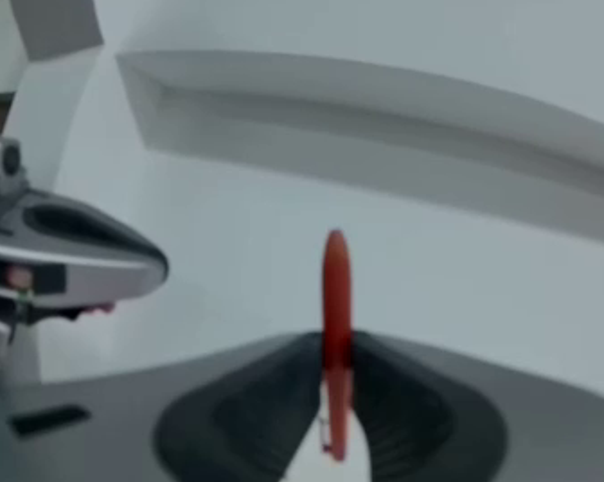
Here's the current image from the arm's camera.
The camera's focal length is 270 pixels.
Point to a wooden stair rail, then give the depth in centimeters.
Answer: The camera can't see the wooden stair rail from here.
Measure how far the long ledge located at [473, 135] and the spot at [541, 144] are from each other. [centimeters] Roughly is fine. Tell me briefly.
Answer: Around 14 cm.
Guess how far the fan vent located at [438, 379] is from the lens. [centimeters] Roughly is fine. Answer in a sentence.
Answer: I don't see the fan vent anywhere in the frame.
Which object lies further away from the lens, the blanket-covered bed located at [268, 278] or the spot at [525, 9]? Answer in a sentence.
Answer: No blanket-covered bed in view, so I can't say.
